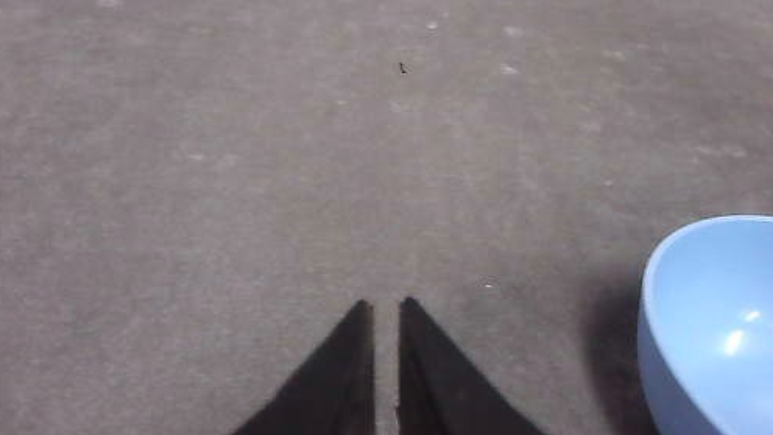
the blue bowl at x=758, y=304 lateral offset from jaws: right by 145 mm
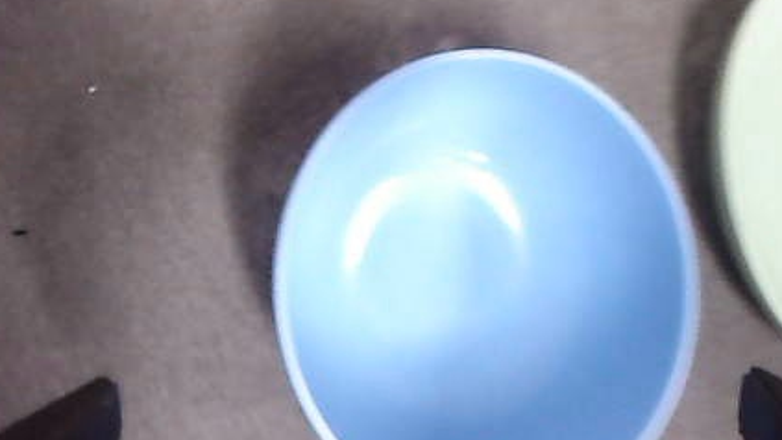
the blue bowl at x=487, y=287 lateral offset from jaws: right by 18 mm
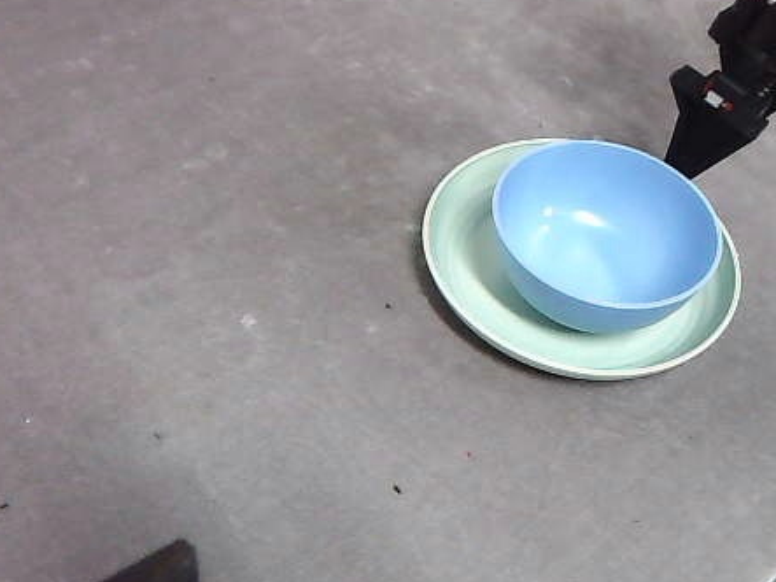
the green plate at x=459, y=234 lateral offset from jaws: left by 23 mm
